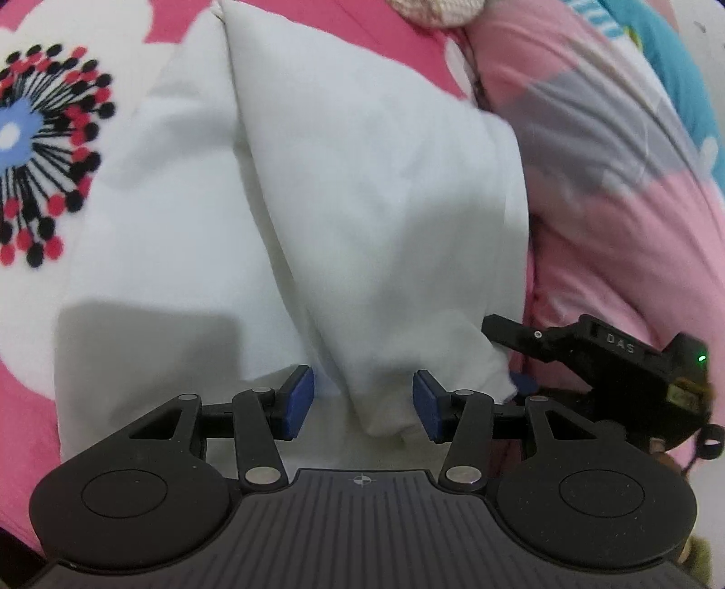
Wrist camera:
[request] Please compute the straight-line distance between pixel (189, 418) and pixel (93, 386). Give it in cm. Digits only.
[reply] 8.4
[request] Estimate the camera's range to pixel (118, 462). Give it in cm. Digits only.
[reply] 5.5
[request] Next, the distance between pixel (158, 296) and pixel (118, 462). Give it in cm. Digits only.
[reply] 10.1
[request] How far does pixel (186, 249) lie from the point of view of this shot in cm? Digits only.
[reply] 14.7
